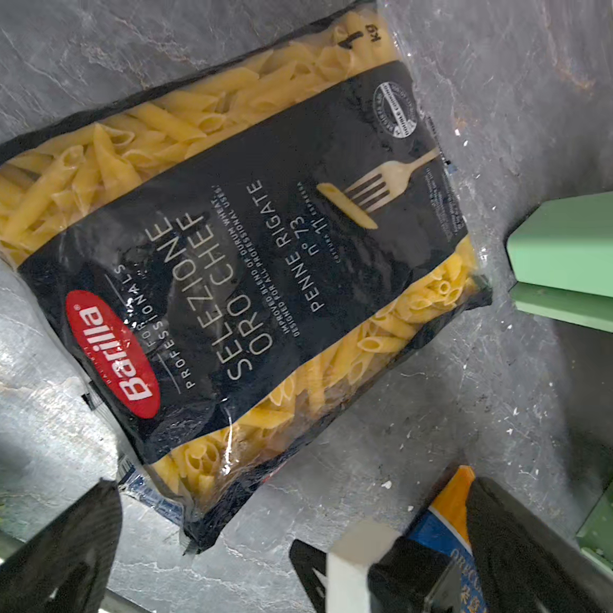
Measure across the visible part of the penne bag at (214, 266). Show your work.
Real size ≈ 22.1 cm
Edges: (72, 355), (430, 132)
Size in the image = √((430 − 72)² + (355 − 132)²) = 422 px
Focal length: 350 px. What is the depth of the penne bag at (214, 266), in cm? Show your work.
Distance from the camera = focal length × real size ÷ size in the image = 350 × 22.1 ÷ 422 = 18.3 cm
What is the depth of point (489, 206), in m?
0.355
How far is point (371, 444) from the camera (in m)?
0.337
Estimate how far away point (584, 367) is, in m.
0.504
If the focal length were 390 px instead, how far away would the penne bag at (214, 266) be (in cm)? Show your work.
Distance from the camera = focal length × real size ÷ size in the image = 390 × 22.1 ÷ 422 = 20.4 cm
